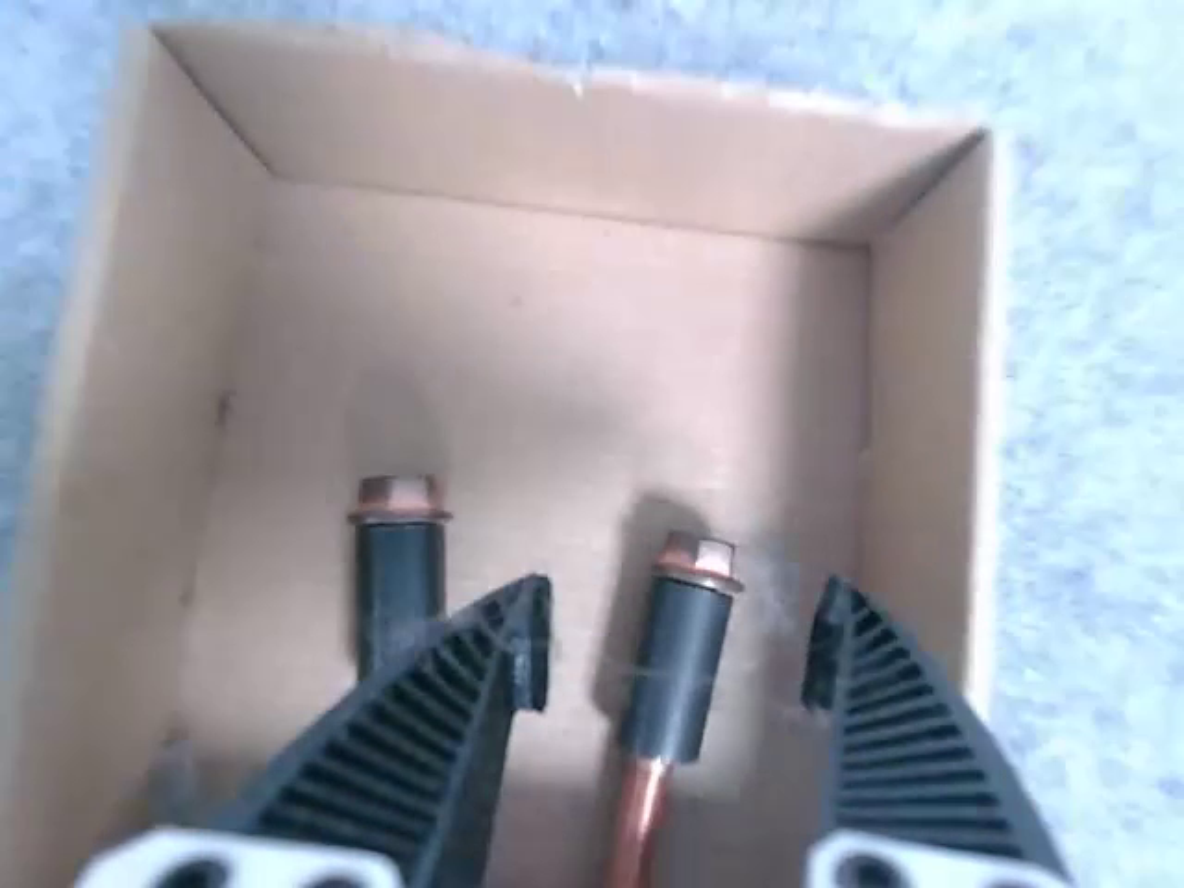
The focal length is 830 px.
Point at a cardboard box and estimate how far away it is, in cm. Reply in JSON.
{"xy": [555, 139], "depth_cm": 16.6}
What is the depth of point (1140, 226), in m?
0.209
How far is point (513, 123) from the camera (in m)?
0.162
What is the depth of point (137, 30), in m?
0.143
